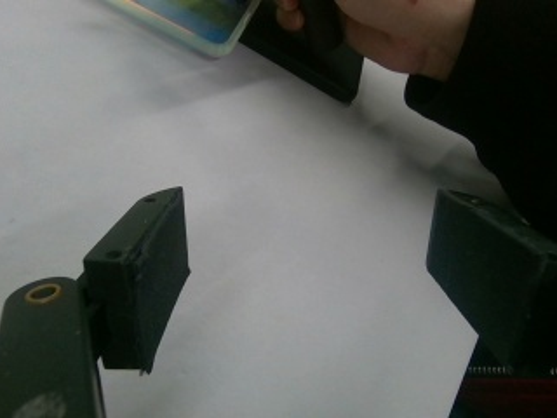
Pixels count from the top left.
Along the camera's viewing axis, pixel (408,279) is 22 centimeters out.
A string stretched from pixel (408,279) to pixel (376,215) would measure 4 centimeters.
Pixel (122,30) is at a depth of 22 centimeters.
